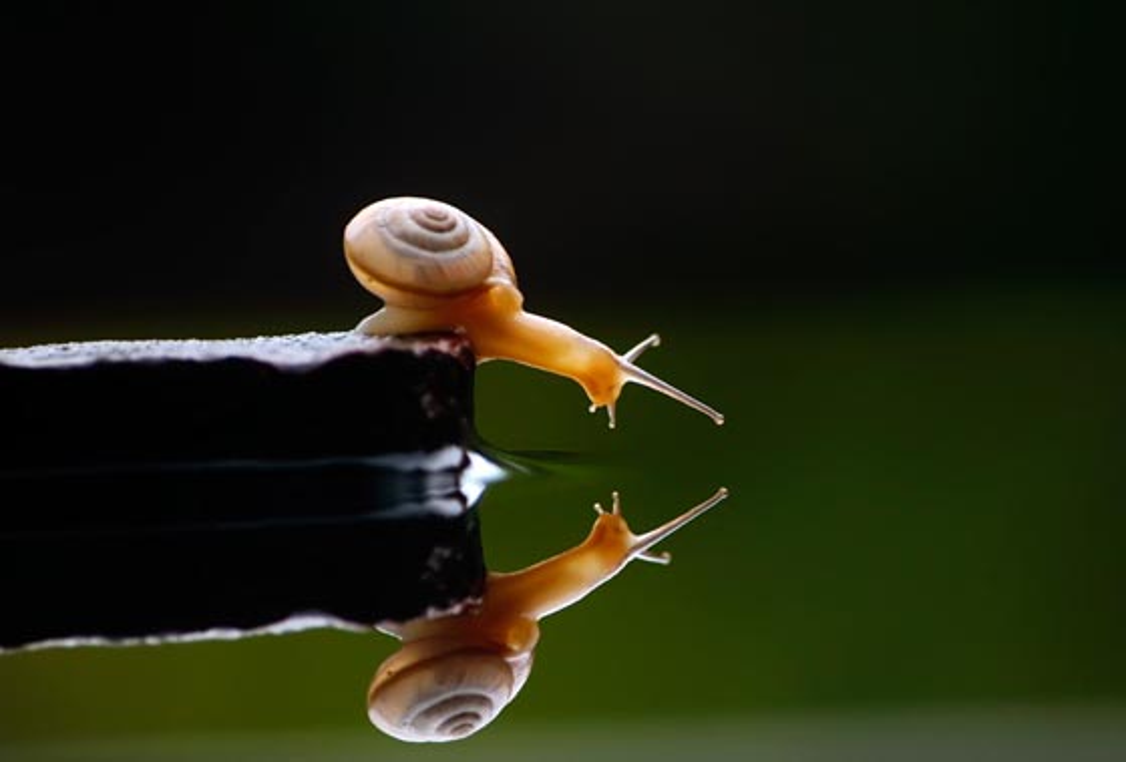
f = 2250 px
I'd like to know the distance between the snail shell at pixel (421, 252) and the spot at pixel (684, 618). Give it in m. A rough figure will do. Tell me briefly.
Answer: I'd say 0.04 metres.
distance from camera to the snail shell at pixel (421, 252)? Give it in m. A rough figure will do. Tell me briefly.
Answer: Roughly 0.17 metres from the viewpoint.
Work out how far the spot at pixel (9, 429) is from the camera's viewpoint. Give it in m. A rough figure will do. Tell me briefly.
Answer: Somewhere near 0.16 metres.
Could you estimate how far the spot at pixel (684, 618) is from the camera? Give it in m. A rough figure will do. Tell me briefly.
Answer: Somewhere near 0.13 metres.
